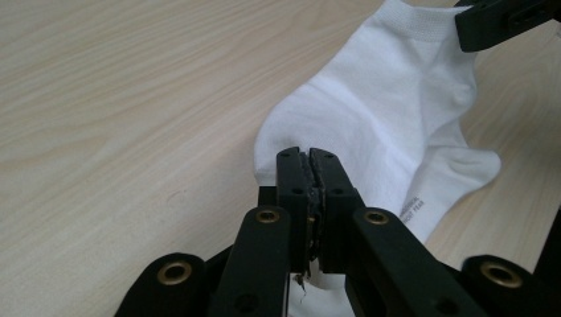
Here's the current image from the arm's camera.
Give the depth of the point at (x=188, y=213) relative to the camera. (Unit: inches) 6.3 in
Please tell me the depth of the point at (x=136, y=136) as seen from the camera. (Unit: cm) 18.1 cm
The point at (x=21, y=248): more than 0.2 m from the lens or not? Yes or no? no
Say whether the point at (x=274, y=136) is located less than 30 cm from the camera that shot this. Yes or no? yes
